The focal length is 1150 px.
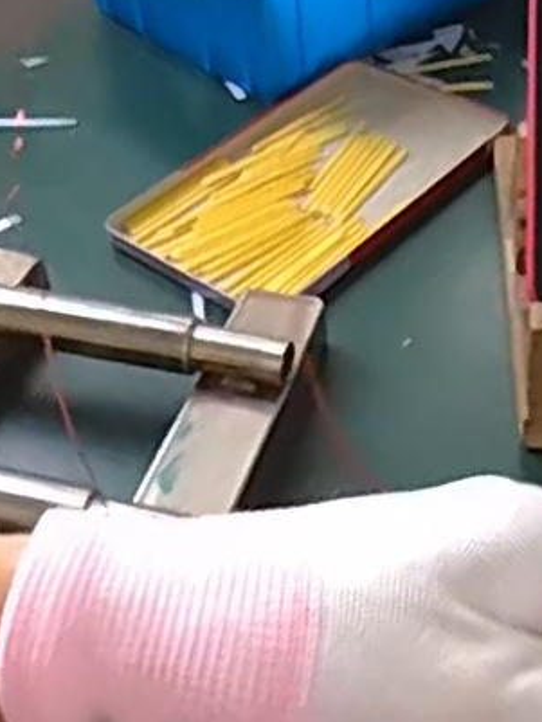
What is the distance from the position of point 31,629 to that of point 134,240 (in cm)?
38.9

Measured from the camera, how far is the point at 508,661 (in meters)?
0.208

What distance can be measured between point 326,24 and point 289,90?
4.3 cm

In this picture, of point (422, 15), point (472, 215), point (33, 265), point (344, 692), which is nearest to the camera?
point (344, 692)

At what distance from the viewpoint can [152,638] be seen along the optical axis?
0.688ft

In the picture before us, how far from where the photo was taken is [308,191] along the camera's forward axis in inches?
23.65

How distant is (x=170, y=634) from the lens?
0.690 ft

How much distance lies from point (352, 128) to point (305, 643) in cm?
47.2

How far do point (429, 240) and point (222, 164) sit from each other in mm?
120

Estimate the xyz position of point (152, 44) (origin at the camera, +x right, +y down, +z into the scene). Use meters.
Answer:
(-0.077, -0.207, 0.753)

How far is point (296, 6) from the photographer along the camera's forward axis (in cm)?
62.4

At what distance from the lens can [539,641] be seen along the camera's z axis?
0.705 ft

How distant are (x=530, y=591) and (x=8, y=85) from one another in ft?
1.896

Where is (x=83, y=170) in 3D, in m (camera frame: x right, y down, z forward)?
(-0.112, -0.115, 0.700)

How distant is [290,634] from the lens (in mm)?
207

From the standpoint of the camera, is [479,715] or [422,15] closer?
[479,715]

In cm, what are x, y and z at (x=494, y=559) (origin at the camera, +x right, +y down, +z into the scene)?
(4.2, 3.8, 21.7)

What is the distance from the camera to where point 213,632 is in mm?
210

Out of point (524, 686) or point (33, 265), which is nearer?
point (524, 686)

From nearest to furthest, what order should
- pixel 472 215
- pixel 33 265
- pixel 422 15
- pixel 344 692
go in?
pixel 344 692, pixel 33 265, pixel 472 215, pixel 422 15

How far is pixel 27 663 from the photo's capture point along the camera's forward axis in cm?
21.1

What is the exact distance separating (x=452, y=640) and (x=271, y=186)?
16.66 inches

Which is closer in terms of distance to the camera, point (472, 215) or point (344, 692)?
point (344, 692)
